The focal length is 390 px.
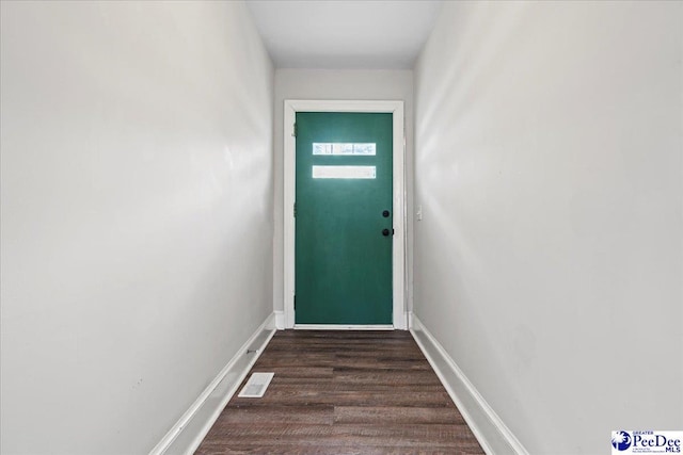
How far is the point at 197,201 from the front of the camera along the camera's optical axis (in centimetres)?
179

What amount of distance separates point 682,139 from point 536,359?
2.75ft

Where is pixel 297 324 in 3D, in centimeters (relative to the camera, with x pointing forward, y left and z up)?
(369, 42, -93)

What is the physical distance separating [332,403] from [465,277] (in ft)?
3.21

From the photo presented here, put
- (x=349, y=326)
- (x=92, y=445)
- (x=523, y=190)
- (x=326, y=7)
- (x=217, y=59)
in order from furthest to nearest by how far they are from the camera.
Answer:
(x=349, y=326)
(x=326, y=7)
(x=217, y=59)
(x=523, y=190)
(x=92, y=445)

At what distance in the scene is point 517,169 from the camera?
1472mm

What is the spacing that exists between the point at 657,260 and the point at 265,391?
196 cm

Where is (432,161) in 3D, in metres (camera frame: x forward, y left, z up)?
(2.92, -0.69, 0.50)

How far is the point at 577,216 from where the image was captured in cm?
109

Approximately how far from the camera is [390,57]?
3.45 m

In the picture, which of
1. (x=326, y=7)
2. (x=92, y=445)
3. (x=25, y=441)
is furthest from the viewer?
(x=326, y=7)

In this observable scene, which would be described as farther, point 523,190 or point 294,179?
point 294,179

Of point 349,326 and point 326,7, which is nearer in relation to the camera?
point 326,7

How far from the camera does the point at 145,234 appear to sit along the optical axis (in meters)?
1.31

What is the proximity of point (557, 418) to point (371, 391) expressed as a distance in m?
1.18

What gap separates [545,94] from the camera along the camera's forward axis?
4.14 ft

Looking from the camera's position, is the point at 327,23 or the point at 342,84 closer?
the point at 327,23

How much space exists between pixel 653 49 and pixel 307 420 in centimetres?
186

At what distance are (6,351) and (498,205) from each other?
1633 millimetres

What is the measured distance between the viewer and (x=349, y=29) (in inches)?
117

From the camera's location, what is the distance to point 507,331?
5.07 ft

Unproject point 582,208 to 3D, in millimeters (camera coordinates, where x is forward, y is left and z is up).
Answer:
(1069, -667, 53)

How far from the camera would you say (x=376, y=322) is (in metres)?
3.69
